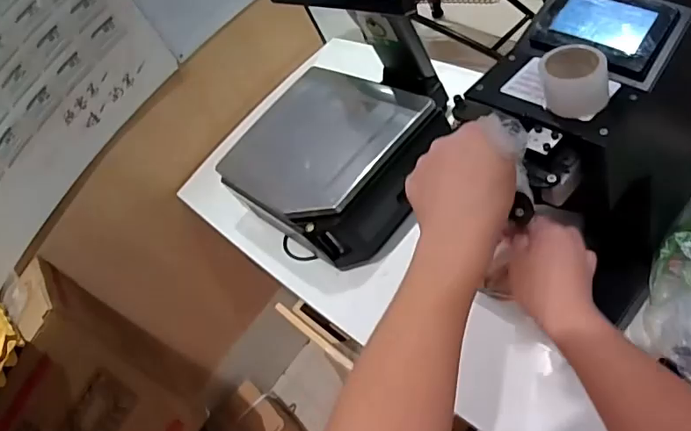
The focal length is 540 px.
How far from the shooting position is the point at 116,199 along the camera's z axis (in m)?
1.193

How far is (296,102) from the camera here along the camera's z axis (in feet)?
3.404

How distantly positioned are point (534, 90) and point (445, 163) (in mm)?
146

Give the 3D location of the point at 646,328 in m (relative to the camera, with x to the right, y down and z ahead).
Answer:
(0.394, 0.144, 0.622)

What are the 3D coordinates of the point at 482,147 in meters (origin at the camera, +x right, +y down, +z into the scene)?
(0.103, -0.054, 0.408)

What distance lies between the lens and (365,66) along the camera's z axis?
121.2cm

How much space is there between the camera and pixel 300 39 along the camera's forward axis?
4.644 feet

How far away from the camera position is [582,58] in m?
0.417

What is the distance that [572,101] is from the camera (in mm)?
432

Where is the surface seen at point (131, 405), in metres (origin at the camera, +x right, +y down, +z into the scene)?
(-0.515, 0.396, 1.121)

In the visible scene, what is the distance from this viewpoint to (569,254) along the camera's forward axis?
426 mm

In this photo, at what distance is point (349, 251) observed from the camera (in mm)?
915

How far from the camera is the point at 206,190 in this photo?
125.2 centimetres
